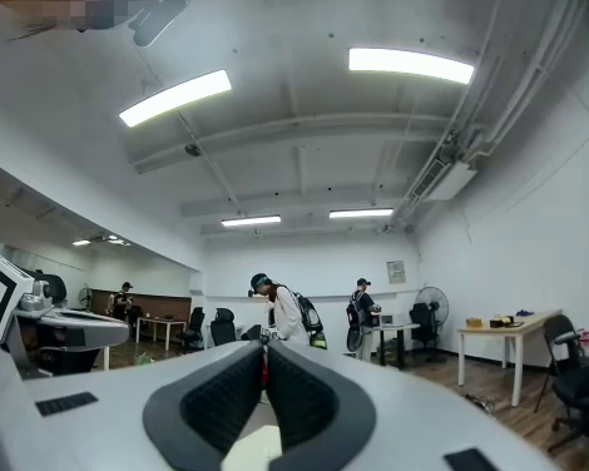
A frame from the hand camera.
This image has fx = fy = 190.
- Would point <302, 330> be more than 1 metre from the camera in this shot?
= Yes.
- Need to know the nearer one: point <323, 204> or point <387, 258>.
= point <323, 204>
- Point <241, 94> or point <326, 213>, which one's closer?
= point <241, 94>
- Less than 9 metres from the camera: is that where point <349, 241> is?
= Yes.
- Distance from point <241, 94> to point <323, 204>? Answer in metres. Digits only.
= 2.39
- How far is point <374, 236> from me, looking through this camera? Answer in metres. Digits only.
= 4.56
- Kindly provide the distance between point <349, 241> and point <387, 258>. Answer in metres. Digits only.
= 1.01
